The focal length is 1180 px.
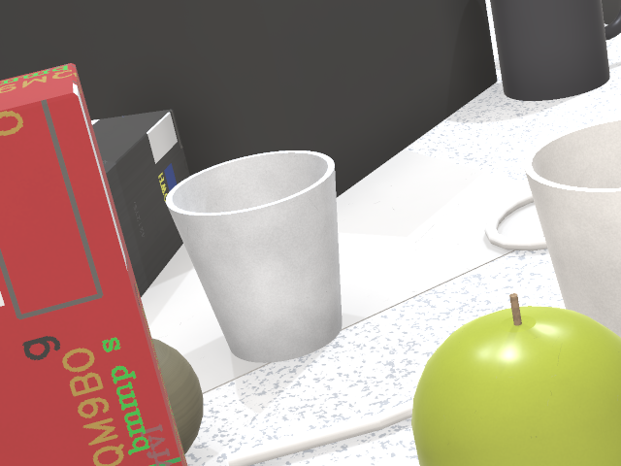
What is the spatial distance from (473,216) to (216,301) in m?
0.185

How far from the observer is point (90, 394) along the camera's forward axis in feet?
0.917

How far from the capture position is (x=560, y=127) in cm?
77.4

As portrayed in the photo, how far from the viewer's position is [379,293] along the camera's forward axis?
0.592 meters

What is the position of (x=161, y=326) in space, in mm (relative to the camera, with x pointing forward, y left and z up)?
(608, 77, -48)

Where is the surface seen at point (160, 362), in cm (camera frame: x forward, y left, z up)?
(45.7, 5.8, -5.0)

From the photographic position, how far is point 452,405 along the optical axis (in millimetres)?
365

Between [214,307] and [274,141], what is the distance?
7.04 inches

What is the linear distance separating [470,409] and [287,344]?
7.46 inches

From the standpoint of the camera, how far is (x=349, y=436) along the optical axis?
46.9 centimetres

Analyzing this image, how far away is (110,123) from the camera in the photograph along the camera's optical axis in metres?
0.715

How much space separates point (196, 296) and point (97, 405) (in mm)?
355

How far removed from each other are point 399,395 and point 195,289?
0.182m

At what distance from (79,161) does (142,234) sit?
0.399 meters

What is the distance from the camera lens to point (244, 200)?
0.580 metres

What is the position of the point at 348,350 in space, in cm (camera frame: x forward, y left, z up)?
(54.3, -1.8, -5.4)

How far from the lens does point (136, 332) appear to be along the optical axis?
0.908 feet

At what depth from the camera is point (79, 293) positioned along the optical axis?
0.888 ft
